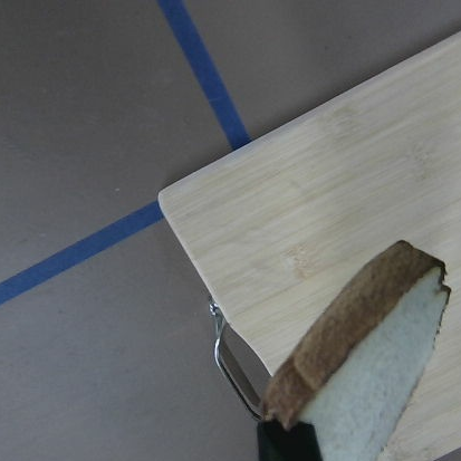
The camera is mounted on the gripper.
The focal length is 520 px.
- width (the bread) (millimeters): 41
